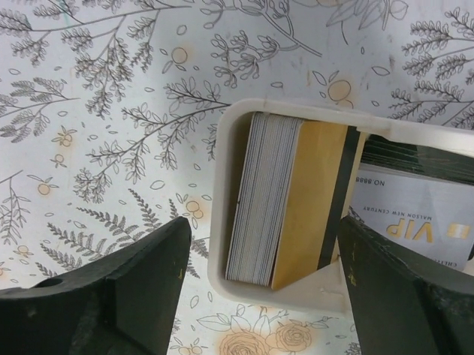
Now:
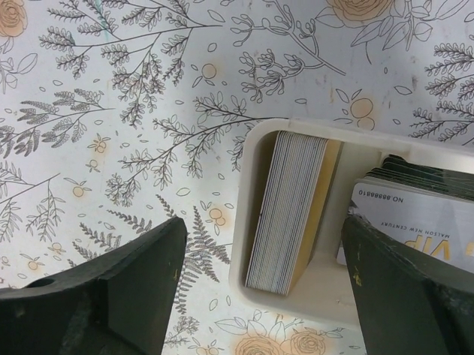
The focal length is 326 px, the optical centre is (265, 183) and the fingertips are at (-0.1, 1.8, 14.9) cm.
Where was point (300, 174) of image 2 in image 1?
[278, 158]
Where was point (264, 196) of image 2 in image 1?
[241, 184]
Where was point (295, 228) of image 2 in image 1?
[275, 216]
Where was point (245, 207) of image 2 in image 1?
[222, 197]
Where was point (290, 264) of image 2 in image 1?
[271, 253]
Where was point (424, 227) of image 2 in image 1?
[406, 209]
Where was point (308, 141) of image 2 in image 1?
[285, 122]
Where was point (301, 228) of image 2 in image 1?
[282, 216]
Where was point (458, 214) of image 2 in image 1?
[440, 195]
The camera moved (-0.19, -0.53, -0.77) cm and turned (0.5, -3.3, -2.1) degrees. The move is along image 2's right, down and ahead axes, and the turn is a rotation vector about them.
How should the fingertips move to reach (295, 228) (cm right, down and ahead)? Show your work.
Match in image 1: (275, 216)
Lens distortion: small
Corrected for the turn = (275, 216) rotated by (-0.5, 3.3, 2.1) degrees = (293, 220)
Parallax in y = 220 - 228 = -8 px, too small to triangulate
Depth ≈ 15.5 cm
Right of the camera = (x - centre x) · depth / focal length = (295 - 265) · 15.5 / 326 = 1.4 cm
Down from the camera = (y - centre y) · depth / focal length = (228 - 183) · 15.5 / 326 = 2.1 cm
Offset = (right, down, depth) - fingertips = (1.4, 2.1, 15.5) - (-0.1, 1.8, 14.9) = (1.5, 0.3, 0.6) cm
Between the fingers? yes
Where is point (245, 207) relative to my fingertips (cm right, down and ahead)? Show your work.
Match in image 1: (222, 197)
Lens distortion: small
Corrected for the turn = (222, 197) rotated by (-0.5, 3.3, 2.1) degrees = (240, 199)
Parallax in y = 199 - 207 = -8 px, too small to triangulate
Depth ≈ 15.4 cm
Right of the camera = (x - centre x) · depth / focal length = (245 - 265) · 15.4 / 326 = -0.9 cm
Down from the camera = (y - centre y) · depth / focal length = (207 - 183) · 15.4 / 326 = 1.1 cm
Offset = (right, down, depth) - fingertips = (-0.9, 1.1, 15.4) - (-0.1, 1.8, 14.9) = (-0.8, -0.7, 0.5) cm
Between the fingers? maybe
